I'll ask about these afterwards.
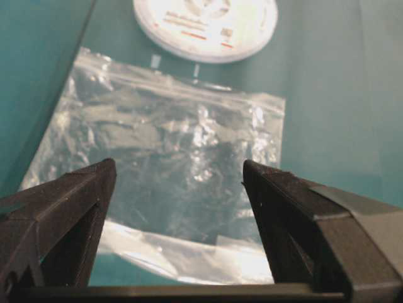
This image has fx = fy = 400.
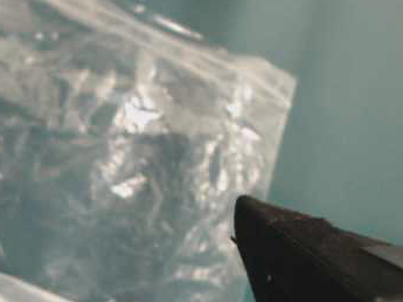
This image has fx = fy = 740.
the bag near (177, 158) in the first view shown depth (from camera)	39 cm
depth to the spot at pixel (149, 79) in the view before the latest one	44 cm
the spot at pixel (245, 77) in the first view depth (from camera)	46 cm
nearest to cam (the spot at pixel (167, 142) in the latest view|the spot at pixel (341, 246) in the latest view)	the spot at pixel (341, 246) in the latest view
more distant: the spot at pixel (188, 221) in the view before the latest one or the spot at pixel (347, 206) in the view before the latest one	the spot at pixel (188, 221) in the view before the latest one
